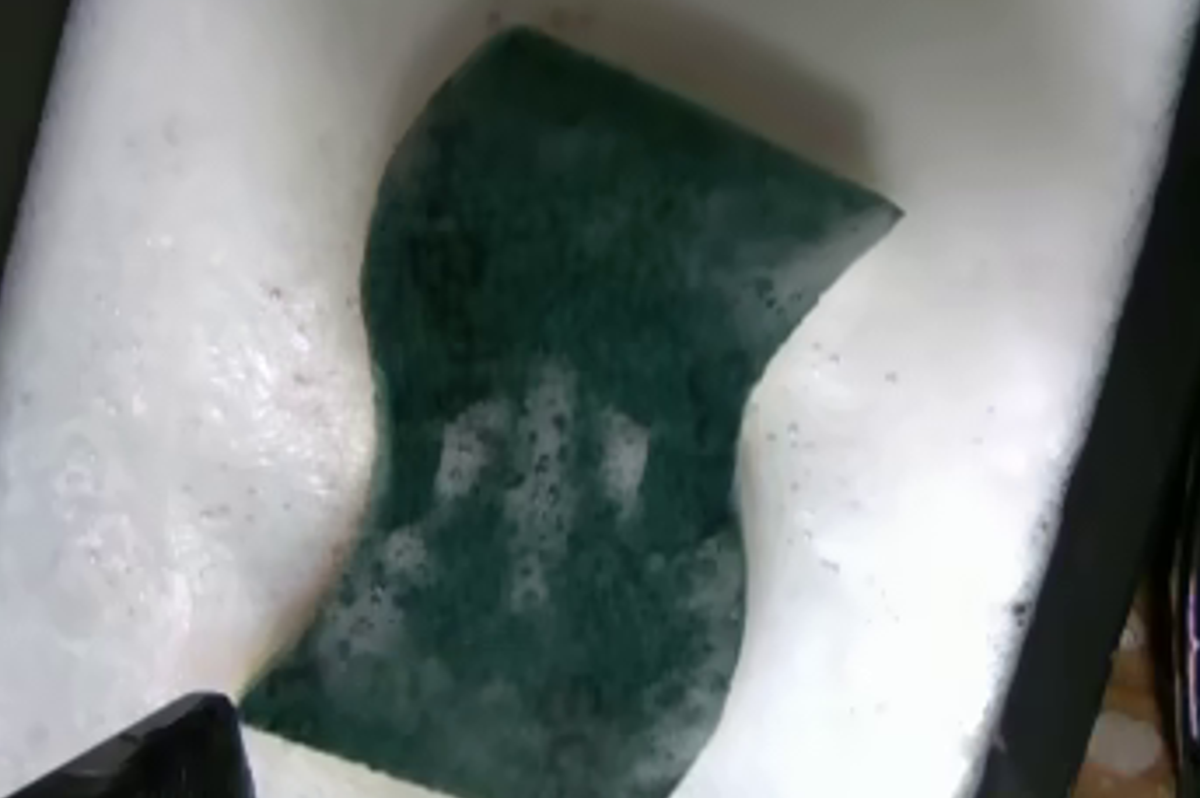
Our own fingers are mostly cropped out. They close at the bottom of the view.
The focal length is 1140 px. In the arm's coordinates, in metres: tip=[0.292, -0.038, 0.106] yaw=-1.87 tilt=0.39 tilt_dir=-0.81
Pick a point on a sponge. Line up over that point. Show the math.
Sponge: pixel (586, 432)
Where the gripper would land: (604, 516)
Error right in the picture ≈ -0.003 m
Error up in the picture ≈ 0.013 m
Picture right, in the arm's axes = (cos(yaw), sin(yaw)) = (cos(-1.87), sin(-1.87)) = (-0.295, -0.956)
Picture up, in the arm's axes = (-sin(yaw), cos(yaw)) = (0.956, -0.295)
Move = error right * picture right + error up * picture up = -0.003 * (-0.295, -0.956) + 0.013 * (0.956, -0.295) = (0.013, -0.001) m
Target = tip + move = (0.292, -0.038) + (0.013, -0.001) = (0.305, -0.039) m
Distance to move = sqrt(0.013^2 + (-0.001)^2) = 0.013 m
Lined up to begin with (within 0.02 m)? 0.013 < 0.02, so yes
